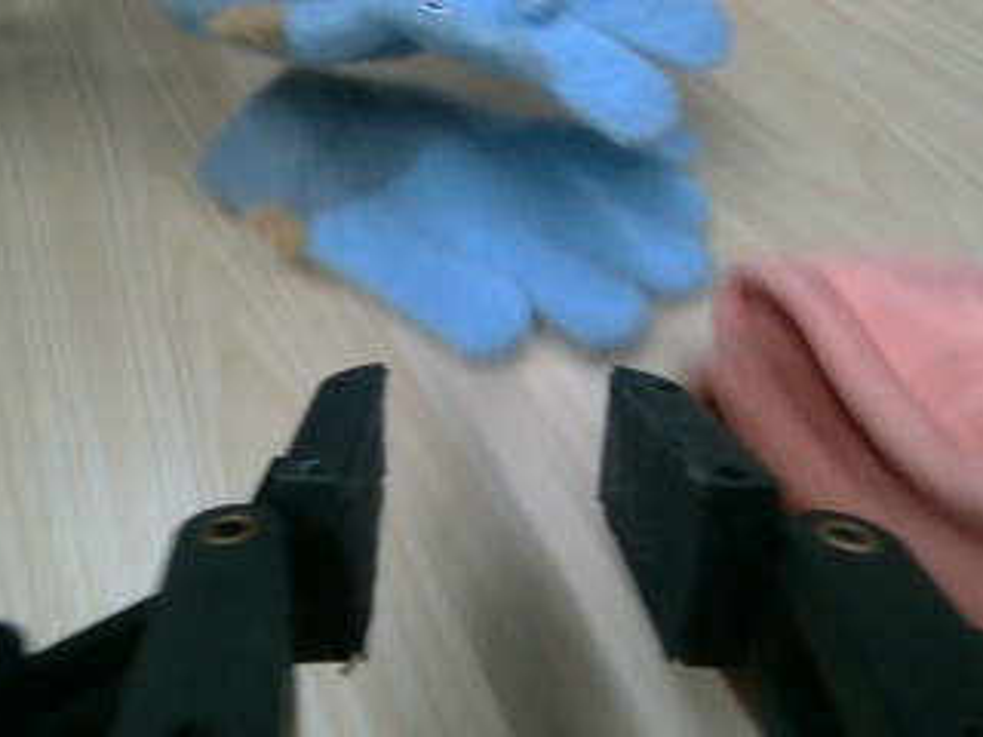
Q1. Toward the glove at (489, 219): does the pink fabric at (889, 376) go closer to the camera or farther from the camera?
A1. farther

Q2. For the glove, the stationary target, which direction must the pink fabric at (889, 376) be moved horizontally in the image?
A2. left

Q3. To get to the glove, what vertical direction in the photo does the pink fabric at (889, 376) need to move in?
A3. up

